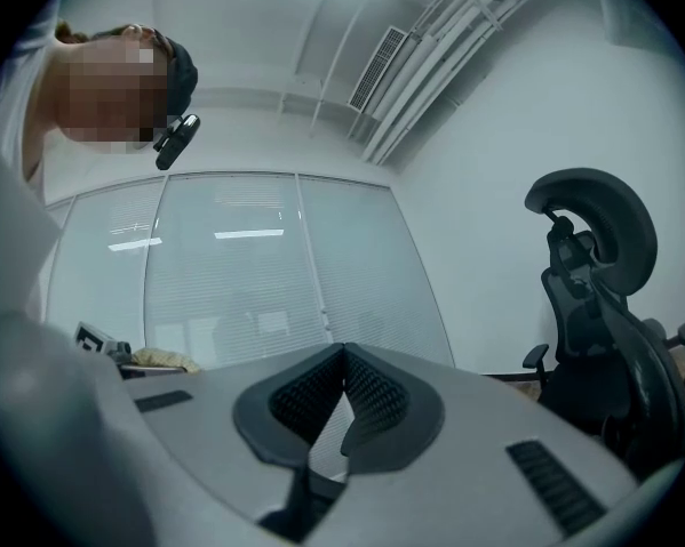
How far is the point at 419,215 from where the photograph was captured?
174.3 cm

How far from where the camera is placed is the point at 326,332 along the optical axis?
1.055 meters

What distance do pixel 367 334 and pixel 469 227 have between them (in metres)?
1.259

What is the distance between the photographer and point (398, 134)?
1.496 meters

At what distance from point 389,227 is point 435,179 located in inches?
29.71

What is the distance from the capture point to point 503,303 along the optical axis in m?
1.069

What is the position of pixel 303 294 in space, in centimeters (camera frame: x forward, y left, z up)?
(109.0, 24.8, -13.2)

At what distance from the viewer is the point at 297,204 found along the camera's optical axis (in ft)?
4.260

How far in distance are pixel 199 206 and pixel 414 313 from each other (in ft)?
6.109

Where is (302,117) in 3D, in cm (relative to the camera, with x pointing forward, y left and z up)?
(173.2, 54.7, 203.0)

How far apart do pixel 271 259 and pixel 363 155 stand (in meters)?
1.649

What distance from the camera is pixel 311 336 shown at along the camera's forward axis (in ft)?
3.348

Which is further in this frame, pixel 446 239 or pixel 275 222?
pixel 446 239

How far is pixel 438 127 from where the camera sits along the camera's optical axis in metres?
1.357

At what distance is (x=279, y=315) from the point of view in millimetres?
993

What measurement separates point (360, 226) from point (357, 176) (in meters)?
0.671

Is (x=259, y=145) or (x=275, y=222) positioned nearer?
(x=275, y=222)

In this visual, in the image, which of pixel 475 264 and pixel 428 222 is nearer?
pixel 475 264

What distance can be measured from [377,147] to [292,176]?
3.682ft

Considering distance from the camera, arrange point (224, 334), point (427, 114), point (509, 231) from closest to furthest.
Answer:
point (224, 334) < point (509, 231) < point (427, 114)

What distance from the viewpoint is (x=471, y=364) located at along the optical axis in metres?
1.299

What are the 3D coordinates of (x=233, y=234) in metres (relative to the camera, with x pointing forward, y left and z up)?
(1.038, 0.730, 0.253)

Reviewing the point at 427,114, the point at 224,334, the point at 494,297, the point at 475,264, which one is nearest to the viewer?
the point at 224,334
